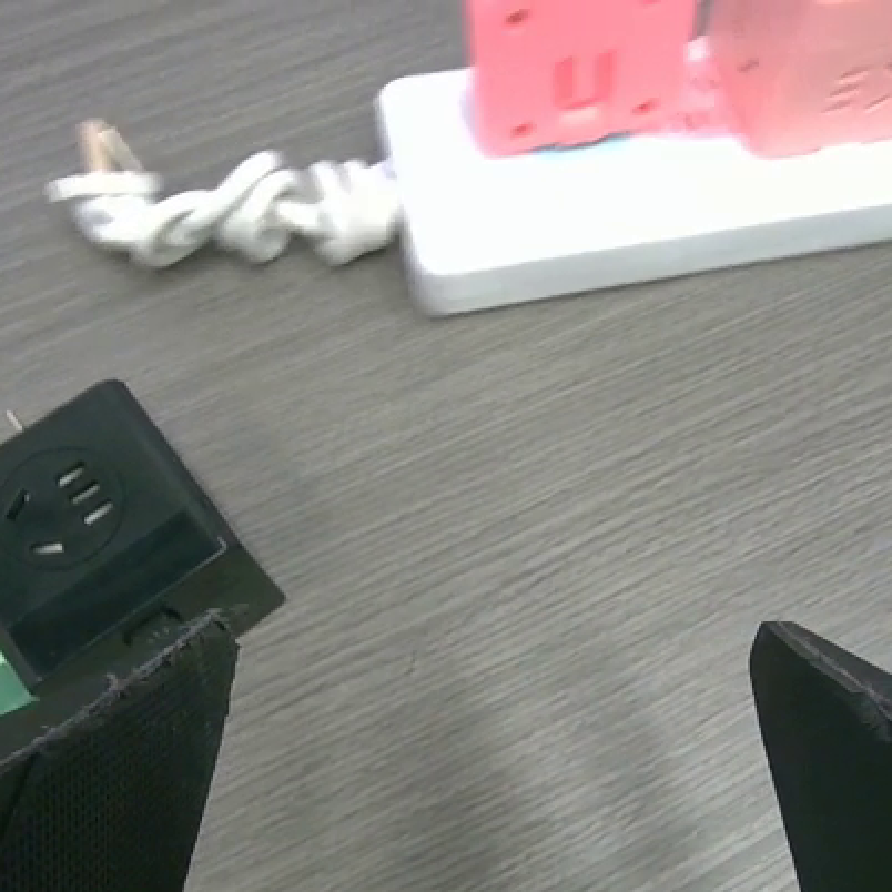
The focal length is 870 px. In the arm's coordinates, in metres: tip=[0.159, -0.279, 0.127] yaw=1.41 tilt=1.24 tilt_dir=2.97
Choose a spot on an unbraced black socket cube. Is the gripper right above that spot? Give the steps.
Unbraced black socket cube: at (78, 533)
Where the gripper would land: (487, 736)
Error right in the picture ≈ -0.100 m
Error up in the picture ≈ 0.038 m
Picture right, in the arm's axes = (cos(yaw), sin(yaw)) = (cos(1.41), sin(1.41)) = (0.160, 0.987)
Picture up, in the arm's axes = (-sin(yaw), cos(yaw)) = (-0.987, 0.160)
Move = error right × picture right + error up × picture up = -0.100 × (0.160, 0.987) + 0.038 × (-0.987, 0.160) = (-0.054, -0.093) m
Goal = tip + move = (0.159, -0.279) + (-0.054, -0.093) = (0.105, -0.372) m
Distance to move = √((-0.054)² + (-0.093)²) = 0.108 m
Lined up (within 0.02 m)? 0.108 ≥ 0.02, so no
